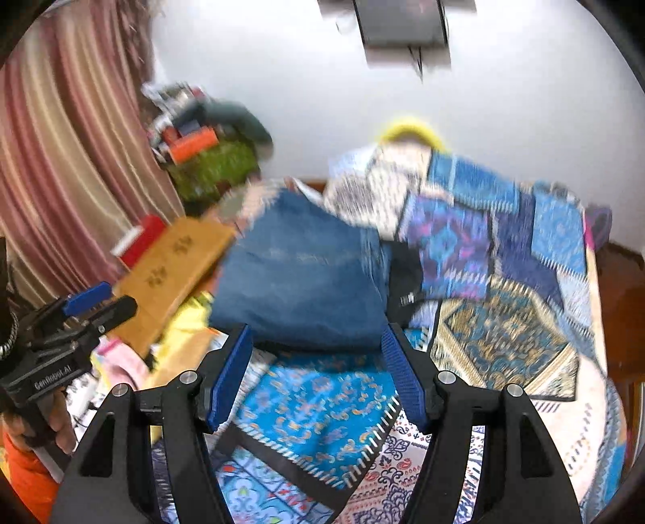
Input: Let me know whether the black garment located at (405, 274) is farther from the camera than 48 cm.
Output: No.
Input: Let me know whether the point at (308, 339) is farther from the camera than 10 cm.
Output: Yes.
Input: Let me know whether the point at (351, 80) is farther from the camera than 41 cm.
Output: Yes.
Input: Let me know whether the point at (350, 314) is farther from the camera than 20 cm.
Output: Yes.
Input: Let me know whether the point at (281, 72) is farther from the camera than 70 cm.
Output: Yes.
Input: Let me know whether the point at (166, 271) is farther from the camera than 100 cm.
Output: No.
